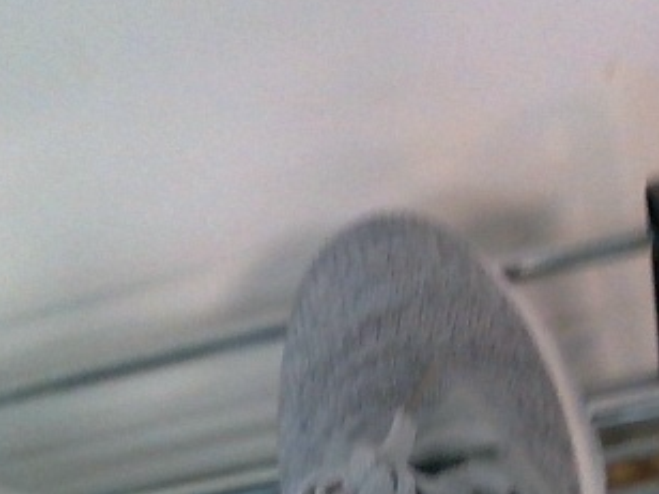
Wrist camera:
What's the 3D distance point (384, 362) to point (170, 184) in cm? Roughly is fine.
around 13cm

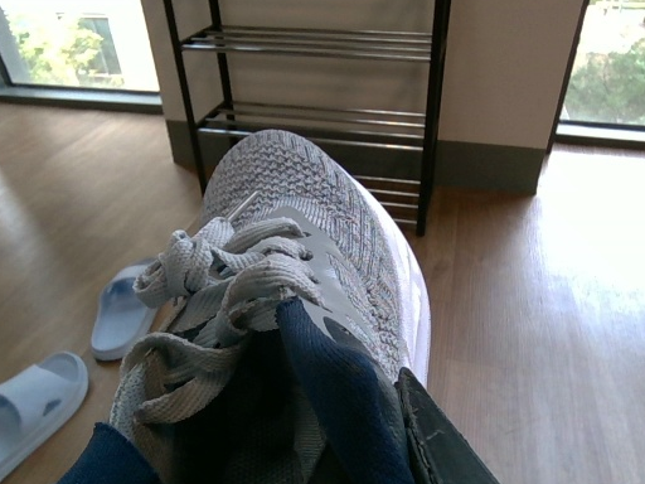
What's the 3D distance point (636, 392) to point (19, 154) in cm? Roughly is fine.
around 162cm

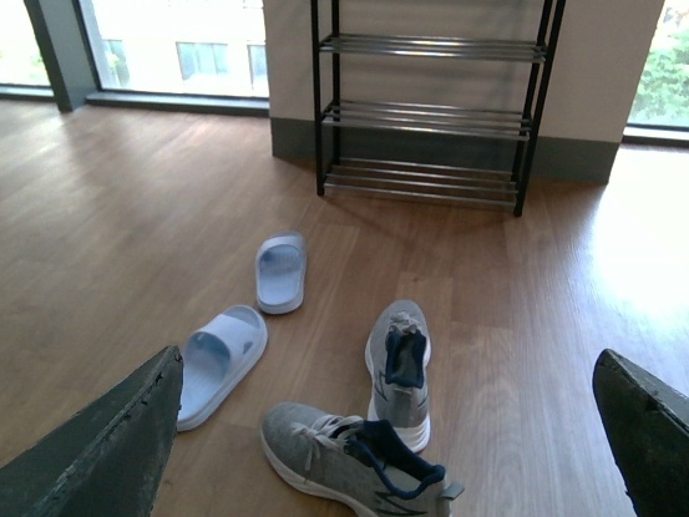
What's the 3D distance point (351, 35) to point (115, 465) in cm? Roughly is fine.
around 123cm

